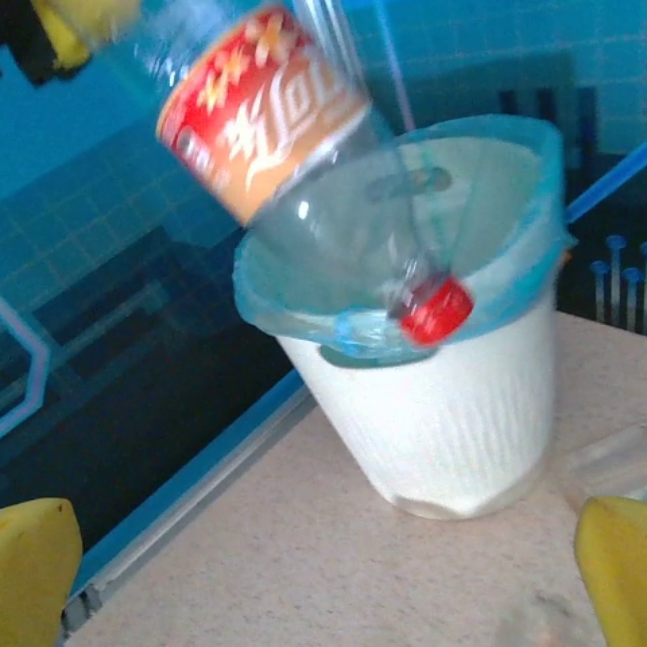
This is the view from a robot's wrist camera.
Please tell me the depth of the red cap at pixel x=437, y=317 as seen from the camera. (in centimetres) 20.3 centimetres.
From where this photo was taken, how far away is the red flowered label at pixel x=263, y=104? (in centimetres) 16.8 centimetres.
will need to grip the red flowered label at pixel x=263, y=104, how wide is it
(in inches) 2.3 inches.
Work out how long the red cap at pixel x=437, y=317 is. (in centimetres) 2.8 centimetres.
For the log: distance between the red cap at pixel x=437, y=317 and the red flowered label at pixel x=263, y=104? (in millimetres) 99 millimetres.
